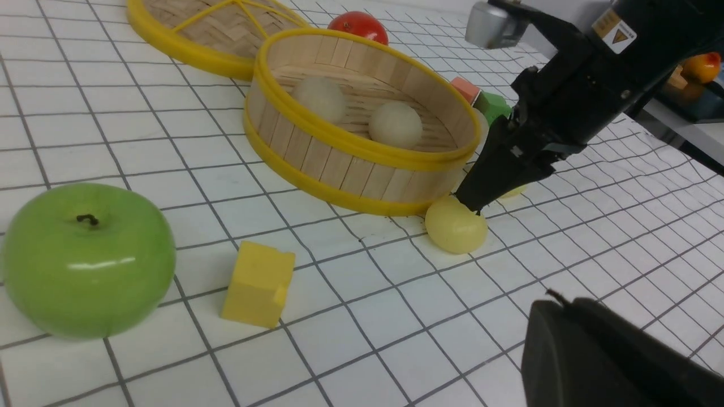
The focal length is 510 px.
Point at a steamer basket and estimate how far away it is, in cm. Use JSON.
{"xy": [375, 178], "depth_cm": 41.0}
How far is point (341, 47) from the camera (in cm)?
53.7
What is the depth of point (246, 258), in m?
0.304
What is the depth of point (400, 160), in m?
0.401
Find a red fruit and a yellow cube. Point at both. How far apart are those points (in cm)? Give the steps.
Red fruit: at (355, 23), depth ≈ 56.3 cm
Yellow cube: at (255, 301), depth ≈ 29.8 cm
Gap across the image ≈ 26.4 cm
Depth gap = 56.3 − 29.8 = 26.5 cm
Total distance = √(gap across the image² + depth gap²) = √(26.4² + 26.5²) = 37.4 cm
